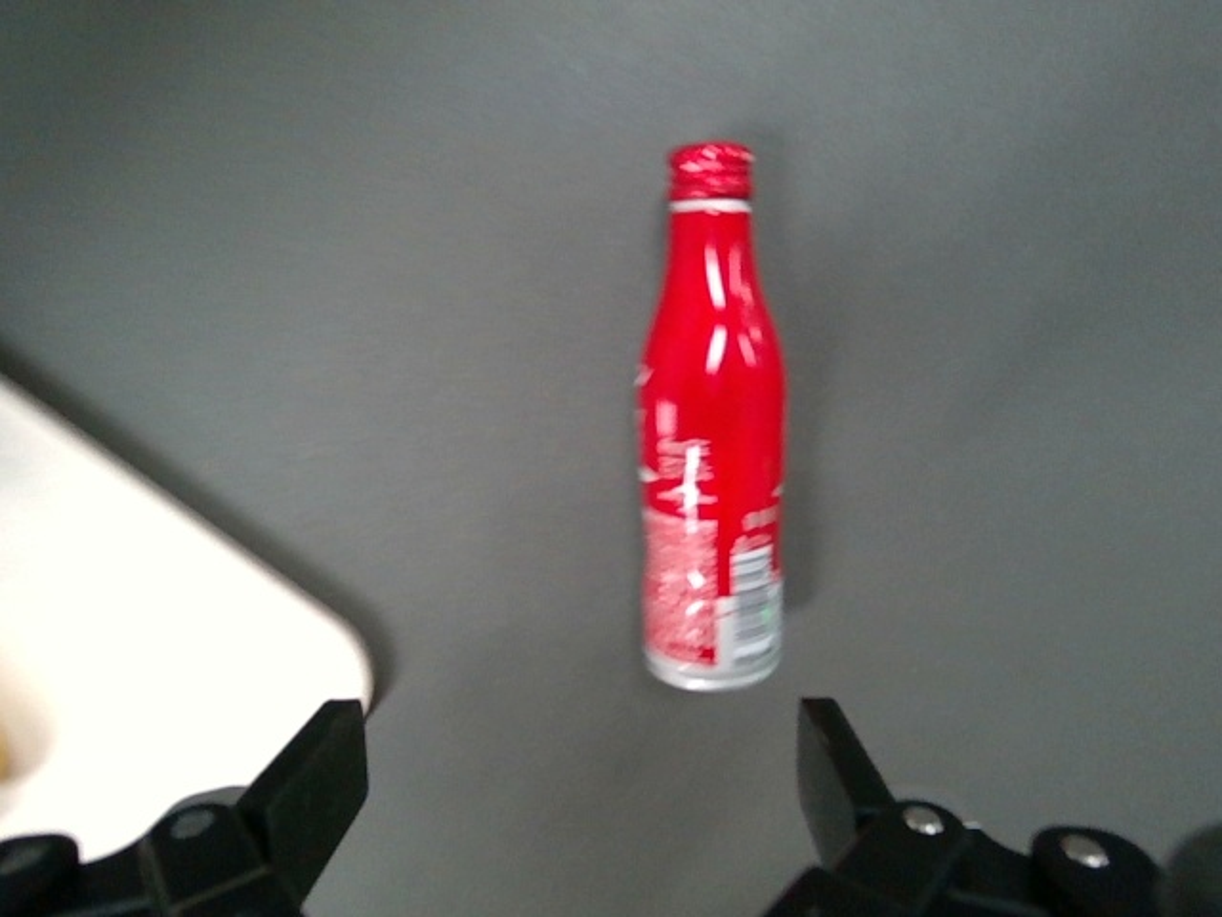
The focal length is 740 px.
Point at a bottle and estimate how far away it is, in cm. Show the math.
Location: (711, 373)
Edges: (710, 142), (710, 690)
Size in the image = 690 - 142 = 548 px
Real size ≈ 17.8 cm
Depth = focal length · real size / size in the image = 740 · 17.8 / 548 = 24.0 cm
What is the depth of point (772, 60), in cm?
25.8
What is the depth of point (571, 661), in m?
0.310
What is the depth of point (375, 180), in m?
0.269
